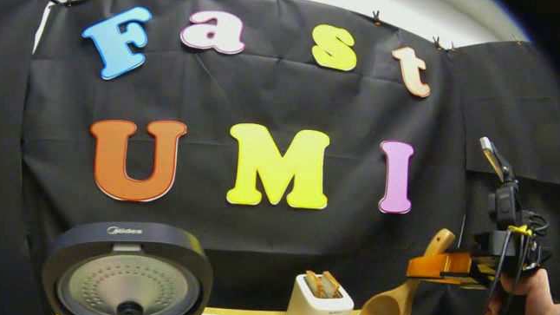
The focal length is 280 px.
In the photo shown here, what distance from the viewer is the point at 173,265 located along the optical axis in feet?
0.922

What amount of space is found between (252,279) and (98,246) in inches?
28.37

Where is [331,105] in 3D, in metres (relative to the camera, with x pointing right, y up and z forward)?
(0.195, 0.216, 0.984)

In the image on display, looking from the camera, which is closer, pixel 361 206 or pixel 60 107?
pixel 60 107

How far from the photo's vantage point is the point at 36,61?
0.663m

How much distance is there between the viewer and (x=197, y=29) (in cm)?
88.9

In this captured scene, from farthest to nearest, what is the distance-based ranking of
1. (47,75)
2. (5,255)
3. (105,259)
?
(47,75) → (5,255) → (105,259)

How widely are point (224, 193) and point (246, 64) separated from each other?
1.679 feet

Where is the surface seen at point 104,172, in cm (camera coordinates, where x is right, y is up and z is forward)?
(-54.3, -3.3, 74.3)

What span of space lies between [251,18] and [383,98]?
58.5 cm

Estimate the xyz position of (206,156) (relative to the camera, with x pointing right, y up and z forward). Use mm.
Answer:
(-229, 5, 856)

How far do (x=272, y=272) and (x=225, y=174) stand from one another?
400 millimetres

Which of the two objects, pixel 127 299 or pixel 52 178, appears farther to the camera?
pixel 52 178

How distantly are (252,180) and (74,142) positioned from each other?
2.000 ft

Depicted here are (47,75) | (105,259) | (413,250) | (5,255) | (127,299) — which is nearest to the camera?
(105,259)

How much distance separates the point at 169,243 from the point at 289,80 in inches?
32.37

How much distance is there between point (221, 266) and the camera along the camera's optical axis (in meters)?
0.804

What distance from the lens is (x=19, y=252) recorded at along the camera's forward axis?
0.545 metres

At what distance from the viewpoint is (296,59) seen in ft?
3.166

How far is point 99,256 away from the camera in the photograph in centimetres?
22.6

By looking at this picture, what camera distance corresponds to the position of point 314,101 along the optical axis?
3.169ft

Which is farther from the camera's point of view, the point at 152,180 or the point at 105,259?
the point at 152,180

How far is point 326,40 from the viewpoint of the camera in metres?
1.003
